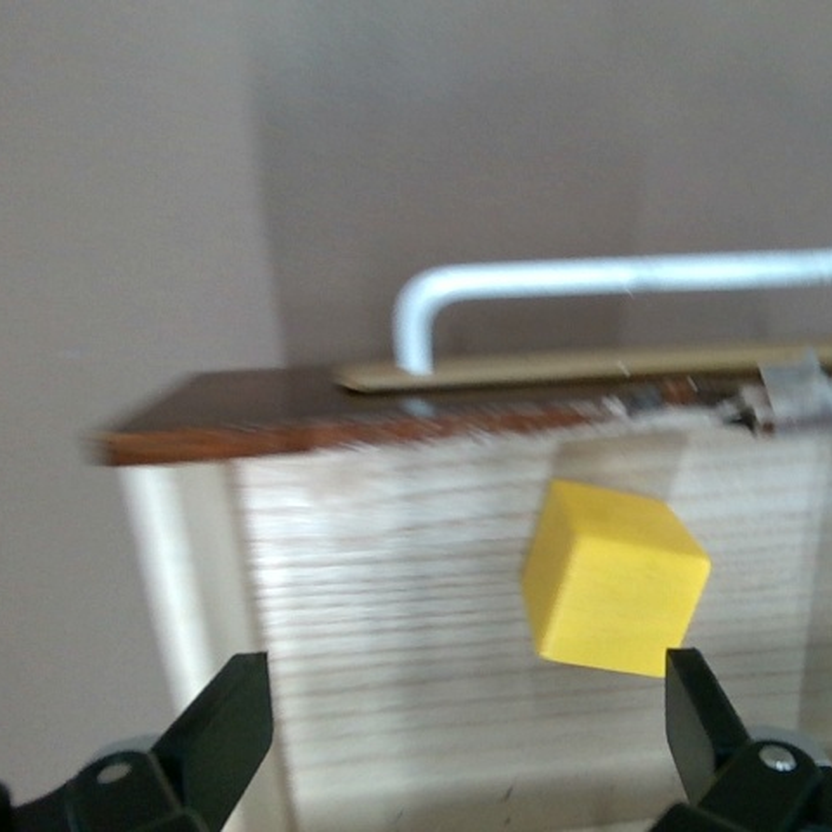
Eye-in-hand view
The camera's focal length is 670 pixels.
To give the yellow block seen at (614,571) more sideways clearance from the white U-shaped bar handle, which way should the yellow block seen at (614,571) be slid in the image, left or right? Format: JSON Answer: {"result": "right"}
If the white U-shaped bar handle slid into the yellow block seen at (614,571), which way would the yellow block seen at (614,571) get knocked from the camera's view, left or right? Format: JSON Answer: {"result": "right"}
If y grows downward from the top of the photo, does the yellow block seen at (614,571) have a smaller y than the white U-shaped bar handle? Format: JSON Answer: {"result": "no"}
